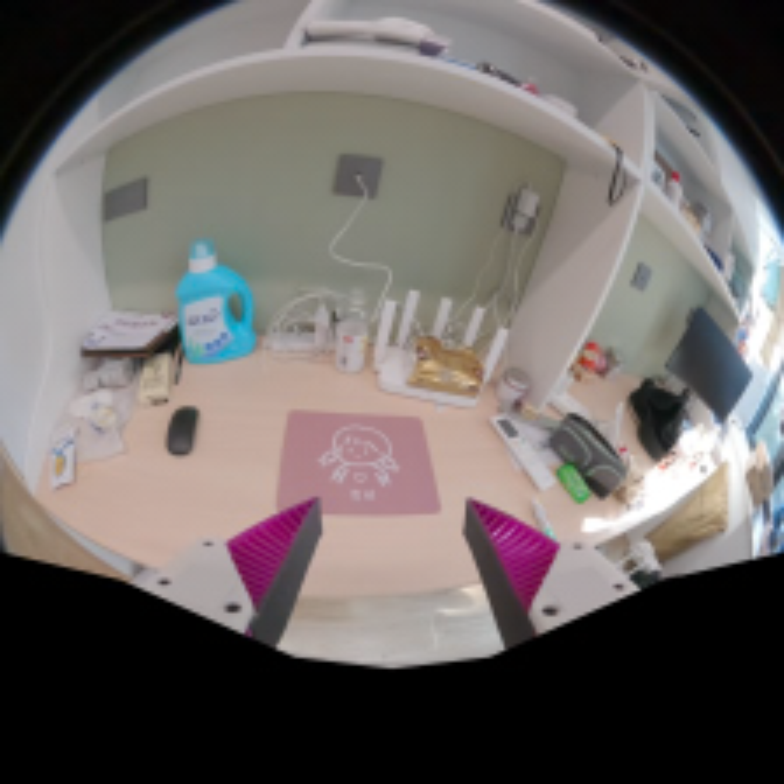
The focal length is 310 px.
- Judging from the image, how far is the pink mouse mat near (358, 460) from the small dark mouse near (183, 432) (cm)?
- Estimated: 32.1 cm.
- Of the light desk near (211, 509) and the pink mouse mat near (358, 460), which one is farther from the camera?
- The more distant is the pink mouse mat.
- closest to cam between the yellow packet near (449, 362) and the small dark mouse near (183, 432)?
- Closer: the small dark mouse
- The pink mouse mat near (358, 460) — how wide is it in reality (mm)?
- Roughly 261 mm.
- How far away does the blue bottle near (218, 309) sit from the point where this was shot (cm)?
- It's about 54.2 cm away.
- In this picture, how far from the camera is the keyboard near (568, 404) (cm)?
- It's 72.9 cm away.
